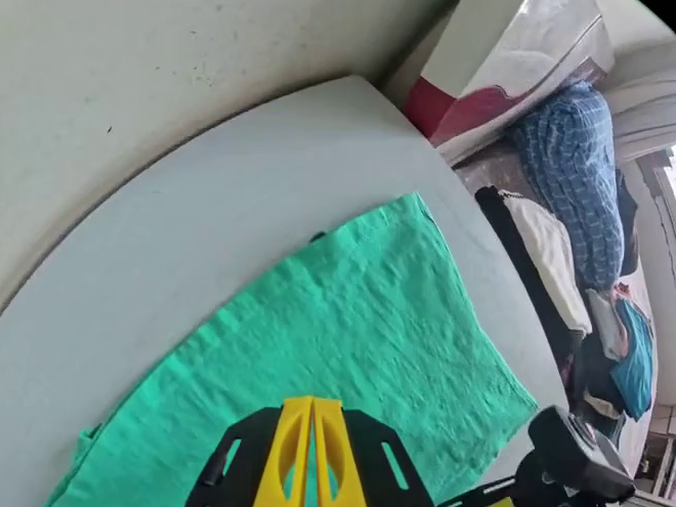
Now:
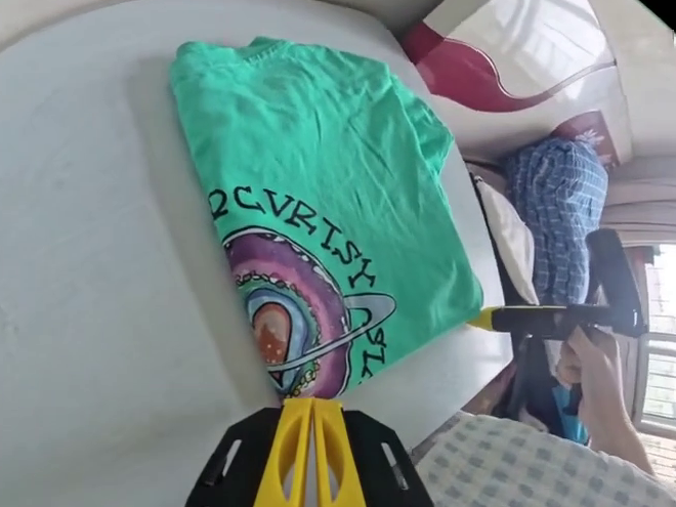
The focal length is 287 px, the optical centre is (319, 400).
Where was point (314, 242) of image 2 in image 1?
hidden
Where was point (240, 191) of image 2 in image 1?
out of view
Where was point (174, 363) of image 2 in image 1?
out of view
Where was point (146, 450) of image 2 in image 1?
out of view
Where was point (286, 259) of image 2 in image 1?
out of view
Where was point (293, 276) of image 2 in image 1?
out of view
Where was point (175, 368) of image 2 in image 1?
out of view
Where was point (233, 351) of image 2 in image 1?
out of view
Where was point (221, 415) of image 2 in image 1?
out of view
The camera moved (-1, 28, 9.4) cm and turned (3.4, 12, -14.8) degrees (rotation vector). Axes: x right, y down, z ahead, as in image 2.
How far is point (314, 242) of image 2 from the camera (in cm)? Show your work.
Match in image 1: hidden, so can't triangulate
Depth ≈ 19.6 cm
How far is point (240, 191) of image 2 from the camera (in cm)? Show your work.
Match in image 1: out of view, so can't triangulate
Depth ≈ 15.7 cm
